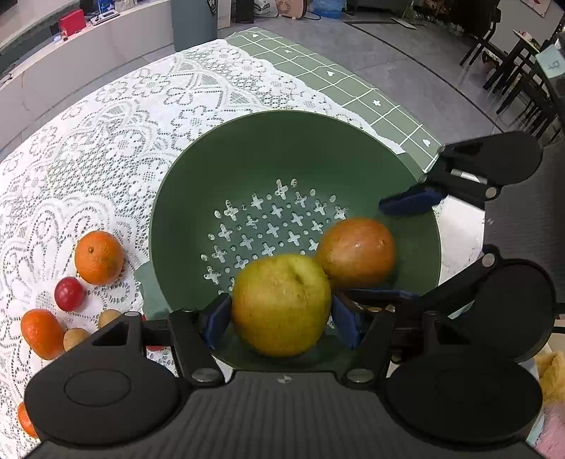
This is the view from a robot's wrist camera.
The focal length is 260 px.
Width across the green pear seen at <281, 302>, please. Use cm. 5.1 centimeters
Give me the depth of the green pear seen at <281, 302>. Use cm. 12.4 centimeters
